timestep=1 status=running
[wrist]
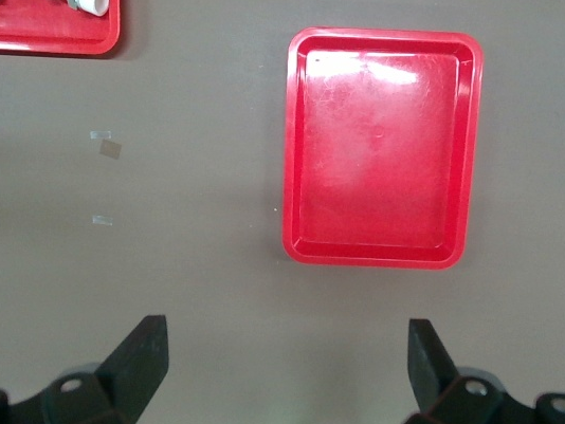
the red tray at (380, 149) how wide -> 10.3in
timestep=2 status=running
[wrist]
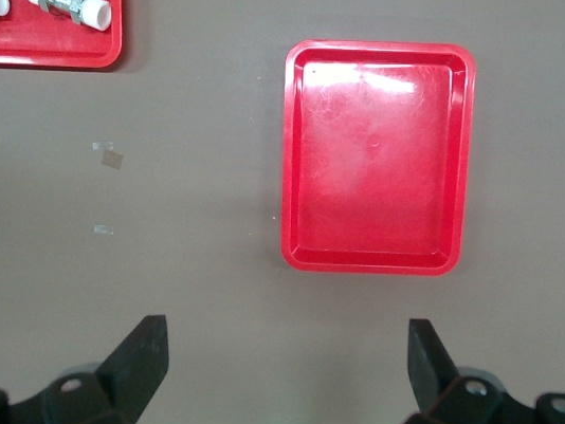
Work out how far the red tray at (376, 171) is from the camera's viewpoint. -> 24.2in
